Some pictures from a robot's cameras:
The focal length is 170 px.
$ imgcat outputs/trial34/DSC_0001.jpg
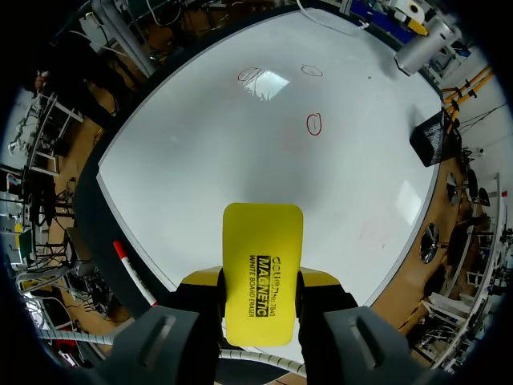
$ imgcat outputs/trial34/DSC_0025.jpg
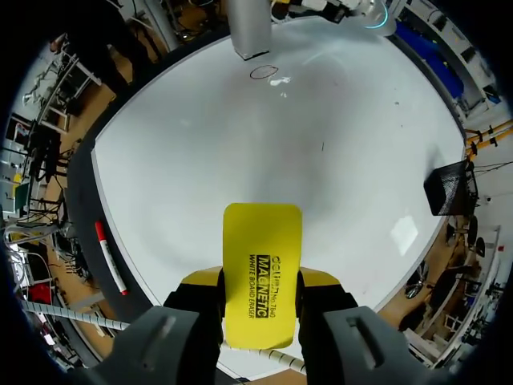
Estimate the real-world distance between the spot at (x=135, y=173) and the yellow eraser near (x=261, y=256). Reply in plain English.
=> Looks like 23.9 cm.
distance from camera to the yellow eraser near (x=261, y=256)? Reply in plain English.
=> Somewhere near 9.4 cm.
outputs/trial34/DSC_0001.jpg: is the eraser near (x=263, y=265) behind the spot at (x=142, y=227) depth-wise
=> No
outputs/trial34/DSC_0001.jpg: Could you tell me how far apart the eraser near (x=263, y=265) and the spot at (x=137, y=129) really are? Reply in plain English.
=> Looks like 33.8 cm.
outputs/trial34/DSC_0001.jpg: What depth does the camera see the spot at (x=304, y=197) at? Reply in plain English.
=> Roughly 22.1 cm from the viewpoint.
